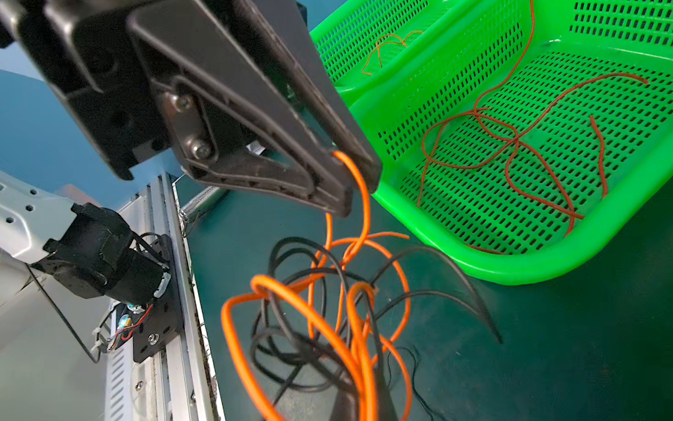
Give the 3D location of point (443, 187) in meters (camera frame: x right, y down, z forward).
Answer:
(0.128, -0.026, 0.359)

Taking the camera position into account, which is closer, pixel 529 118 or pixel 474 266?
pixel 474 266

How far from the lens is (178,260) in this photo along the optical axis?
51.5cm

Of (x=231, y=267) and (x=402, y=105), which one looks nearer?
(x=402, y=105)

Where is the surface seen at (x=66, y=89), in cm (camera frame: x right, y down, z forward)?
(-8.8, -3.6, 10.6)

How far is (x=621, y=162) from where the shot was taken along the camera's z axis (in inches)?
11.17

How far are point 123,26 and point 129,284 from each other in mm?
423

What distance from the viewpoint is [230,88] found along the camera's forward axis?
0.104 m

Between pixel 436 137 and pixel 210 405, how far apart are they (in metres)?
0.404

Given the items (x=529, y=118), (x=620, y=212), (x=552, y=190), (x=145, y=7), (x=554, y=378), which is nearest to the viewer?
(x=145, y=7)

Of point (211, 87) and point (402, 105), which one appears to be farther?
point (402, 105)

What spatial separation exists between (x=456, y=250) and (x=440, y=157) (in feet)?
0.678

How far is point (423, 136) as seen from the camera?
1.315ft

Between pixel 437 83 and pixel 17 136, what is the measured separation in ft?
2.400

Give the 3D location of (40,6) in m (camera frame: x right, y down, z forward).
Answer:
(-0.088, -0.056, 0.098)

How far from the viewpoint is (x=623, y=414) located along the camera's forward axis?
19.5 centimetres

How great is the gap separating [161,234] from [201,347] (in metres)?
0.266

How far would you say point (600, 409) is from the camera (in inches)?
7.92

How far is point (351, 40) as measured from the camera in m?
0.579

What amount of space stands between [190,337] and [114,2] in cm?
39.4

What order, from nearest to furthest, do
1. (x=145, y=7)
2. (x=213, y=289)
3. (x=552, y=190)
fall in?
(x=145, y=7), (x=552, y=190), (x=213, y=289)

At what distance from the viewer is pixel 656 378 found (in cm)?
19.7

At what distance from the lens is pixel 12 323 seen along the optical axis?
0.626m
